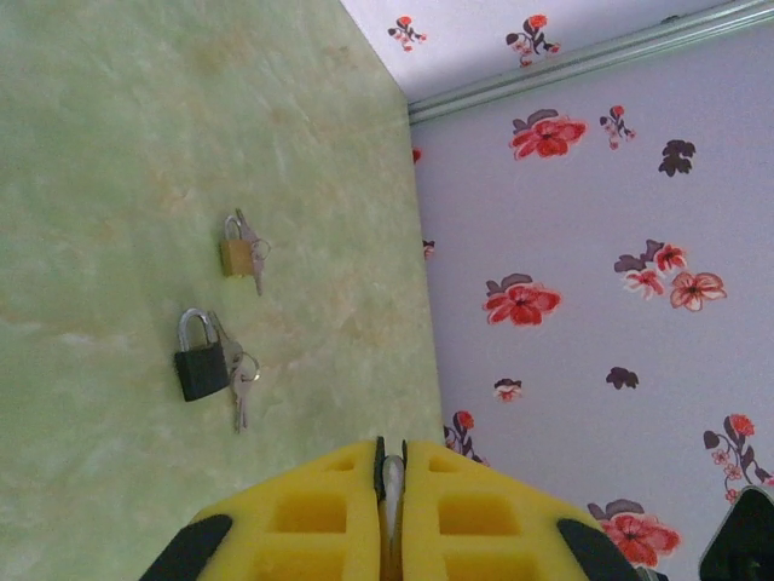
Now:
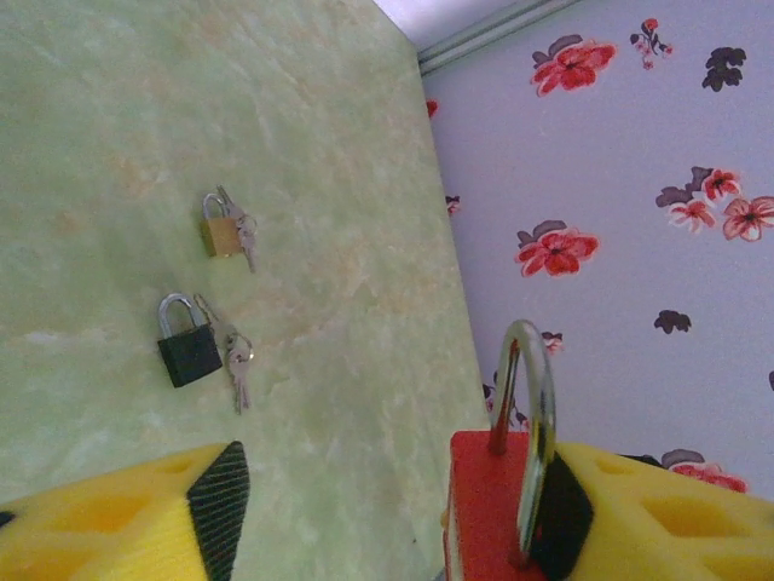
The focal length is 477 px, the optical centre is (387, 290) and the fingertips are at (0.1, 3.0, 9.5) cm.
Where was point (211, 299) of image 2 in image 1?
[222, 317]
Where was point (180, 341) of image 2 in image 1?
[196, 356]
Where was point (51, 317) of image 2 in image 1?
[84, 320]
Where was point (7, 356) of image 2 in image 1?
[43, 355]
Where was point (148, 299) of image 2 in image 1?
[168, 312]
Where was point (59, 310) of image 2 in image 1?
[92, 314]
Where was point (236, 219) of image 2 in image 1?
[250, 242]
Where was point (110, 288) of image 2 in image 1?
[137, 297]
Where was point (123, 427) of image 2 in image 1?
[136, 437]
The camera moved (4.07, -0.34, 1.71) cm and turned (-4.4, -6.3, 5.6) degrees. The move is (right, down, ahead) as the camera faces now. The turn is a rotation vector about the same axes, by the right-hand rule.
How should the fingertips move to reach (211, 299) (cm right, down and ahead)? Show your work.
Match in image 1: (222, 317)
Lens distortion: small
With the camera's turn undone = (222, 317) rotated by (4.4, 6.3, -5.6) degrees = (281, 293)
Disparity in x = 281 − 211 = 70 px
Pixels from centre = 281 − 387 = -106 px
Depth = (focal length × move right − pixels from centre × move ahead) ÷ disparity = (477 × 4.07 − (-106) × 1.71) ÷ 70 = (1941.39 − (-181.26)) ÷ 70 = 2122.65 ÷ 70 = 30.3 cm
Right of the camera = (x − centre x) × depth ÷ focal length = (211 − 387) × 30.3 ÷ 477 = -11.2 cm
Down from the camera = (y − centre y) × depth ÷ focal length = (299 − 290) × 30.3 ÷ 477 = 0.6 cm
From the fingertips = (right, down, depth) − fingertips = (-11.2, 0.6, 30.3) − (0.1, 3.0, 9.5) = (-11.3, -2.4, 20.8) cm
Is that point where the fingertips would close? no
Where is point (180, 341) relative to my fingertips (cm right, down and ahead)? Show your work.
Match in image 1: (196, 356)
Lens distortion: small
With the camera's turn undone = (196, 356) rotated by (4.4, 6.3, -5.6) degrees = (261, 332)
Disparity in x = 261 − 180 = 81 px
Pixels from centre = 261 − 387 = -126 px
Depth = (focal length × move right − pixels from centre × move ahead) ÷ disparity = (477 × 4.07 − (-126) × 1.71) ÷ 81 = (1941.39 − (-215.46)) ÷ 81 = 2156.85 ÷ 81 = 26.6 cm
Right of the camera = (x − centre x) × depth ÷ focal length = (180 − 387) × 26.6 ÷ 477 = -11.5 cm
Down from the camera = (y − centre y) × depth ÷ focal length = (341 − 290) × 26.6 ÷ 477 = 2.8 cm
From the fingertips = (right, down, depth) − fingertips = (-11.5, 2.8, 26.6) − (0.1, 3.0, 9.5) = (-11.6, -0.2, 17.1) cm
Is that point where the fingertips would close? no
